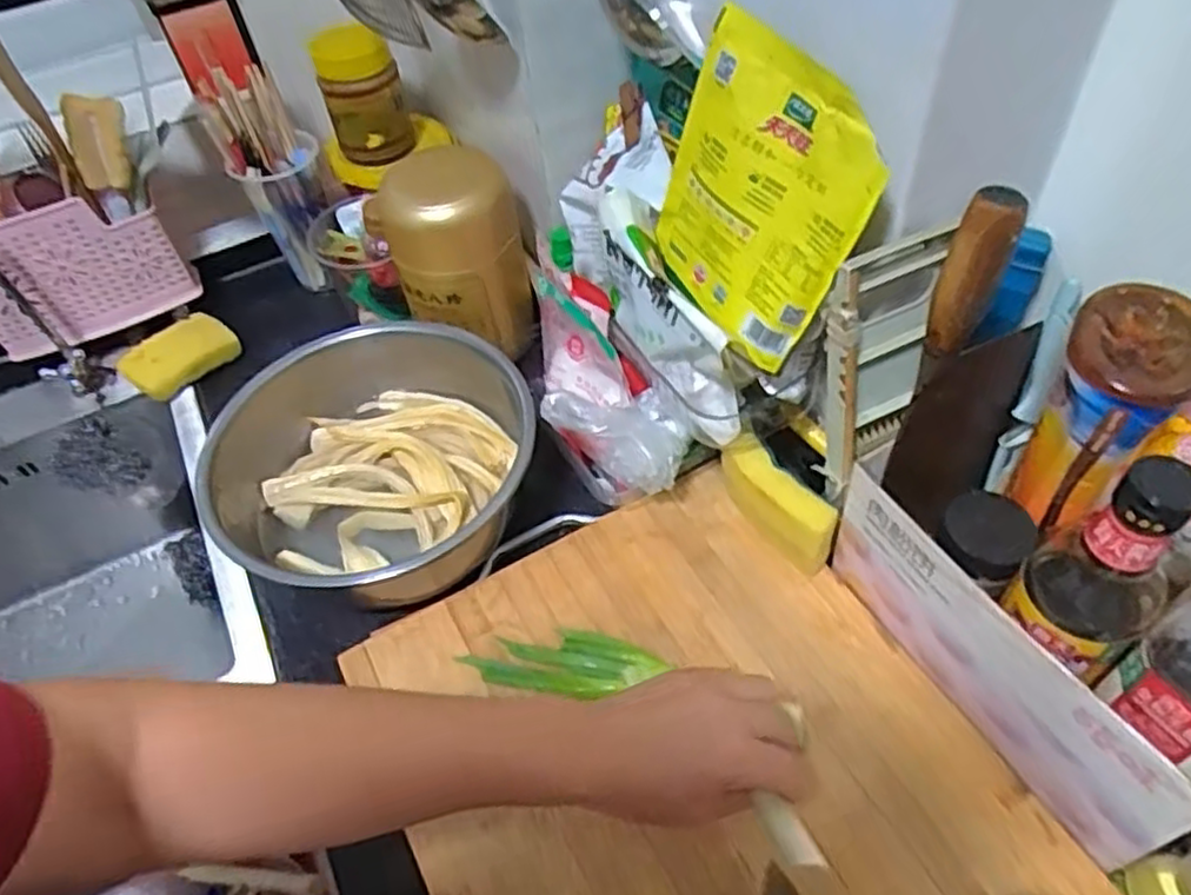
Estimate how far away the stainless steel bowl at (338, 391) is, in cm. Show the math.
Endpoints: (197, 459), (532, 459)
Actual size ≈ 26.5 cm
Apparent size = 532 - 197 = 335 px
Focal length ≈ 810 px
Distance from the camera = focal length * actual size / apparent size = 810 * 26.5 / 335 = 64.1 cm
